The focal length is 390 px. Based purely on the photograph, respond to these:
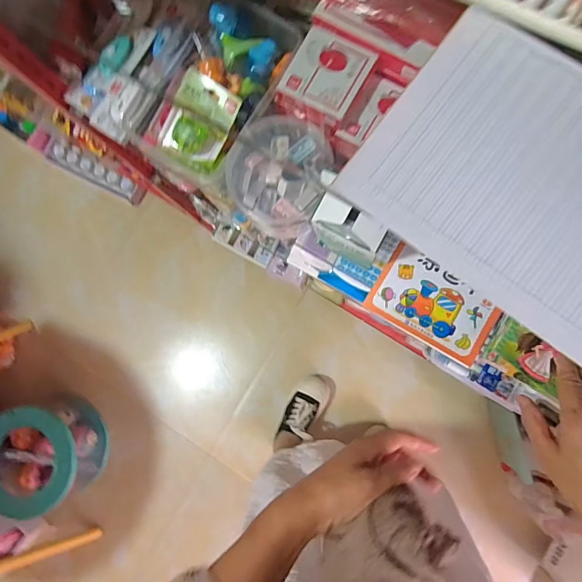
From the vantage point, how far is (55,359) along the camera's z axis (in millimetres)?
1221

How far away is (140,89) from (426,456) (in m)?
1.11

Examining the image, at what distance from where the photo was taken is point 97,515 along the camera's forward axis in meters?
1.15

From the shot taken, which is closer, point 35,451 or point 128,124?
point 128,124

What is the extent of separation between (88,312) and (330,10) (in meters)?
1.13

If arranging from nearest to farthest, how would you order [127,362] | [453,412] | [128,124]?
[128,124], [453,412], [127,362]

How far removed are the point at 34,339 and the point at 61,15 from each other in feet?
3.28

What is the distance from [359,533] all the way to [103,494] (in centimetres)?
110.6

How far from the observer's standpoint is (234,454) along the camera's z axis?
1.14 m

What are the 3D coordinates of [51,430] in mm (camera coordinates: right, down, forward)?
(-647, 378, 1049)

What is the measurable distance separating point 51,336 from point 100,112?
0.95 meters

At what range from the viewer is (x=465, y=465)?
109.6 centimetres

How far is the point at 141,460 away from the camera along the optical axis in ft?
3.81

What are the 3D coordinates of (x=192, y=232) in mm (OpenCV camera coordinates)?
(-309, -183, 1222)

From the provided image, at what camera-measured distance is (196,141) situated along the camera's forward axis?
46.8cm

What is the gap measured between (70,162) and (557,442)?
4.689 ft

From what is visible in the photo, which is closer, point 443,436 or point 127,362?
point 443,436

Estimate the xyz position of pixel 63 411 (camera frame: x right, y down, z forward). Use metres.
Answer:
(-0.658, 0.348, 1.126)

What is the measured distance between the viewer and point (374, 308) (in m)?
0.46

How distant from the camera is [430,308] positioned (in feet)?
1.50

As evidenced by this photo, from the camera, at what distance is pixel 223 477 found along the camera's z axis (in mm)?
1144

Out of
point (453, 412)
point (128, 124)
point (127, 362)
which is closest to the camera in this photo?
point (128, 124)
